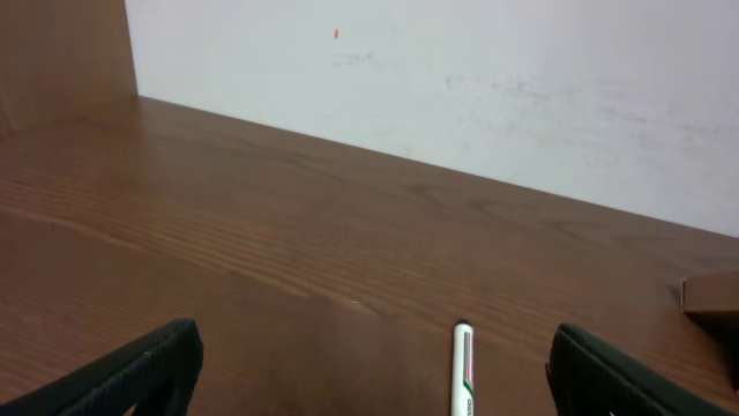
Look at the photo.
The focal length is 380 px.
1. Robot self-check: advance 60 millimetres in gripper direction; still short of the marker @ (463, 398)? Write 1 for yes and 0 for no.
1
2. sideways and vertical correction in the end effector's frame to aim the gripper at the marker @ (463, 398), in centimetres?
It's 6.3 centimetres to the right and 15.6 centimetres down in the gripper's frame.
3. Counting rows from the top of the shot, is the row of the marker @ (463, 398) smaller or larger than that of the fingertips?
The row number is larger for the marker @ (463, 398).
